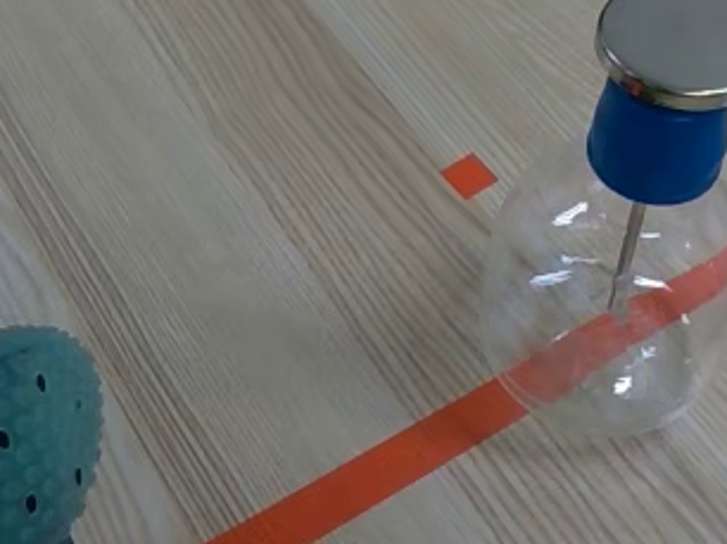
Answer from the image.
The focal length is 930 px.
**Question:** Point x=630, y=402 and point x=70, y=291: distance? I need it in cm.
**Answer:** 23 centimetres

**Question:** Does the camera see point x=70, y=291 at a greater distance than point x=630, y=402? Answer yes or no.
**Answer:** Yes

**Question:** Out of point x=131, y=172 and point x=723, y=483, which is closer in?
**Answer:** Point x=723, y=483

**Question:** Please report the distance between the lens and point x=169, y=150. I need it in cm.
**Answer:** 44 centimetres

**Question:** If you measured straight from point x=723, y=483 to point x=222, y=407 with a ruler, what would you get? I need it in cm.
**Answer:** 19 centimetres

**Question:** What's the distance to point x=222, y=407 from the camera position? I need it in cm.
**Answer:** 36 centimetres

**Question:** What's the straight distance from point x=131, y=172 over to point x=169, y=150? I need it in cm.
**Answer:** 2 centimetres

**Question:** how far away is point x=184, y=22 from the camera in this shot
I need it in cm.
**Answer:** 48 centimetres

